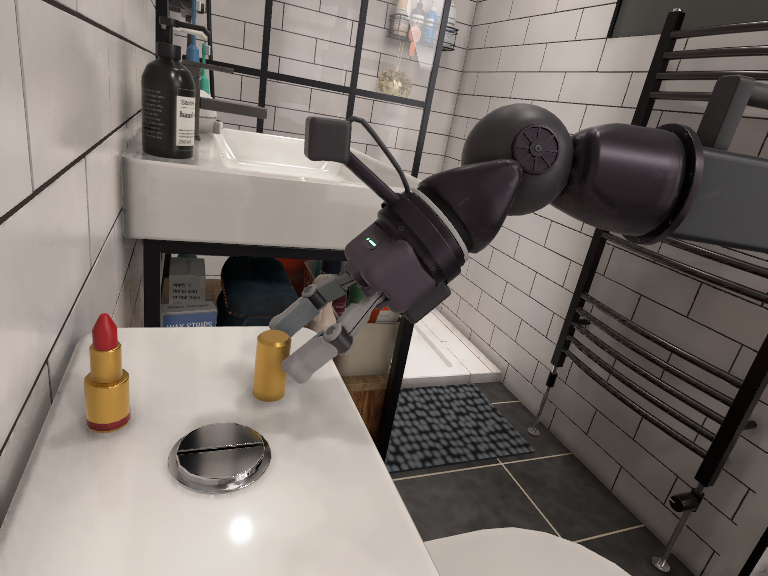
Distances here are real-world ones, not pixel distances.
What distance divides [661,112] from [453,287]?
120.3 centimetres

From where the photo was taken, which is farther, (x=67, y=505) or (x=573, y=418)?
(x=573, y=418)

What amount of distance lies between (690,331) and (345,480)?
128.2 centimetres

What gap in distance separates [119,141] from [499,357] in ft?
5.560

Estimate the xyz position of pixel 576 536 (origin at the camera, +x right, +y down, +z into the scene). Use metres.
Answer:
(0.518, 0.669, 1.273)

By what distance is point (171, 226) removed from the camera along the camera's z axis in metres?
0.609

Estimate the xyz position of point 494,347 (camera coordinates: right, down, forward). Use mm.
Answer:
(472, 254, 2020)

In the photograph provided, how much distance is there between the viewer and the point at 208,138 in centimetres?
87.0

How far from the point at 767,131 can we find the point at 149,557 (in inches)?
55.21

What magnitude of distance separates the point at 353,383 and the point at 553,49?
152.3cm

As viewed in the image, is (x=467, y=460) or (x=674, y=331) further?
(x=467, y=460)

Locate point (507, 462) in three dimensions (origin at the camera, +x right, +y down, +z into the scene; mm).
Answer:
(394, 557, 1510)

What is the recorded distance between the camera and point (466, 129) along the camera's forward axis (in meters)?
2.259

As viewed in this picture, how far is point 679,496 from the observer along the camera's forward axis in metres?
1.125

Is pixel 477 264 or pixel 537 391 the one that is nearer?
pixel 537 391

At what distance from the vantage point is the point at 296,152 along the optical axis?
116.3cm

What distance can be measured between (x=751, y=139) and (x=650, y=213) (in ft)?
3.640

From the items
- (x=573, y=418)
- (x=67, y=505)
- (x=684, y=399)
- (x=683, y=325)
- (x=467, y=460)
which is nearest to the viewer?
(x=67, y=505)

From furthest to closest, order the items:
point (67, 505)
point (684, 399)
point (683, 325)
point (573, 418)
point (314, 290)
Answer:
point (573, 418) > point (683, 325) > point (684, 399) > point (314, 290) > point (67, 505)

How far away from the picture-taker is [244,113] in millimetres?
830

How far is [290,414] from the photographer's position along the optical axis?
30.5 cm

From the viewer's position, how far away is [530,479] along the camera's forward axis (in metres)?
1.453

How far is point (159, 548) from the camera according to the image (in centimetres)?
20.5
